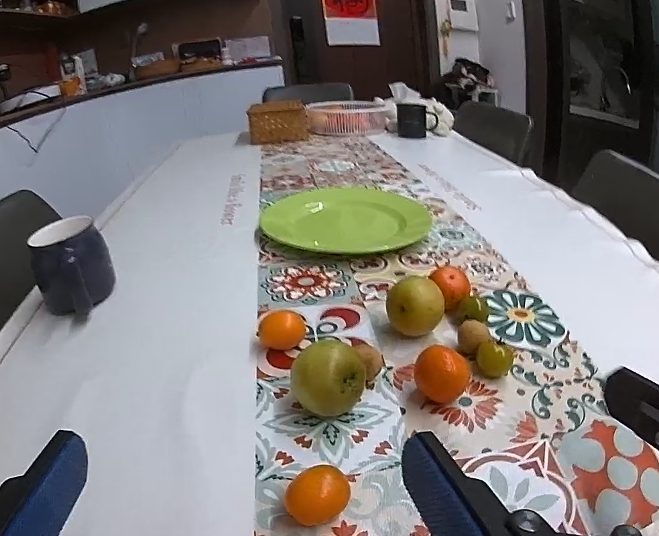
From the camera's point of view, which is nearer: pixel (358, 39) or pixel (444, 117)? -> Pixel (444, 117)
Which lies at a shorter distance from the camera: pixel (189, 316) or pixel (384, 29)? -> Pixel (189, 316)
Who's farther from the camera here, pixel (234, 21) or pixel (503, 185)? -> Pixel (234, 21)
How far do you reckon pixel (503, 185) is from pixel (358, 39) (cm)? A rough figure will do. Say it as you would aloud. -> Two hundred six centimetres
